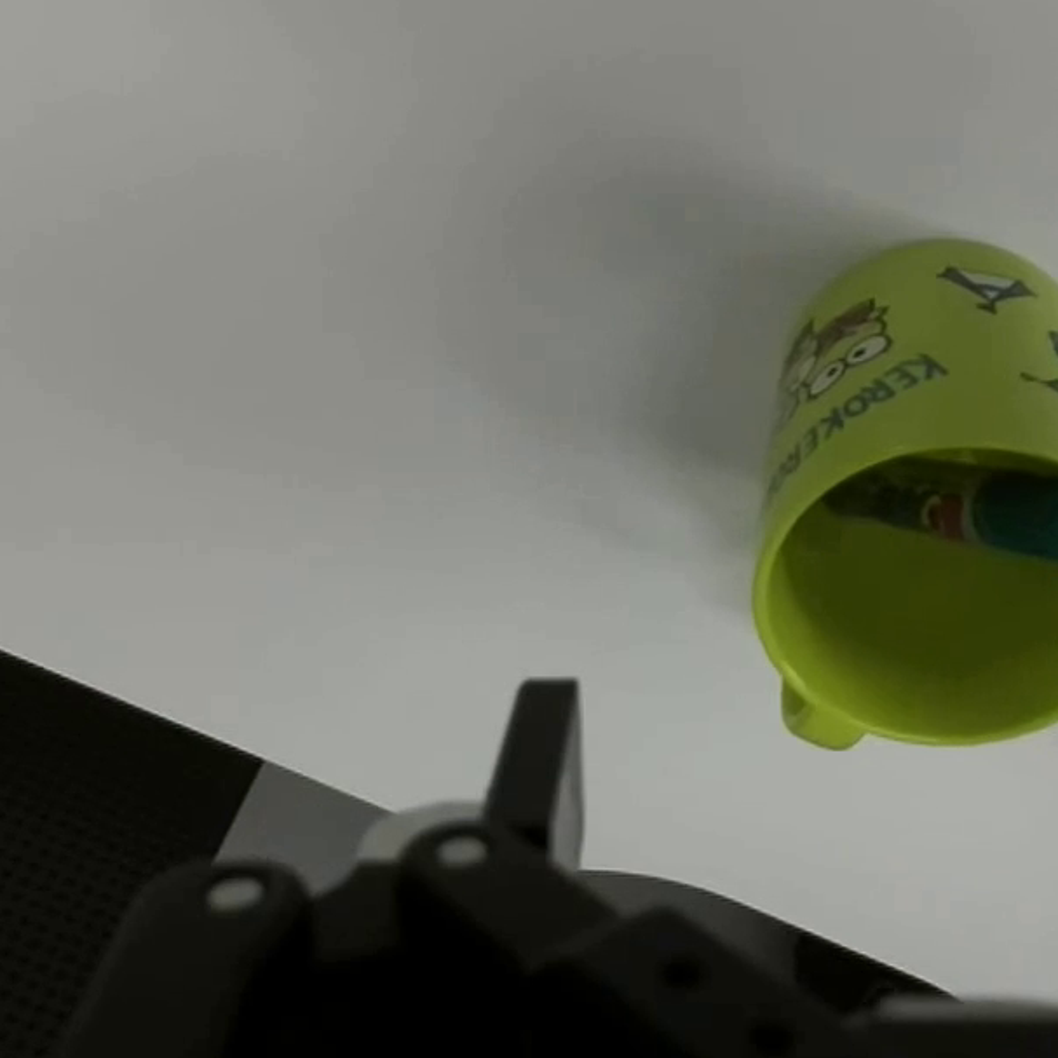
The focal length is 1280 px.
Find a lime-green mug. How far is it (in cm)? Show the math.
Location: (943, 642)
Opposite edges: (869, 259), (995, 738)
Size in the image = sqrt((995 - 869)^2 + (738 - 259)^2) = 495 px
Physical size: about 12.0 cm
Depth = focal length * physical size / size in the image = 1280 * 12.0 / 495 = 31.0 cm
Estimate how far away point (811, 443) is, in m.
0.272
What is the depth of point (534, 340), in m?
0.349
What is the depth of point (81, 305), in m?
0.357
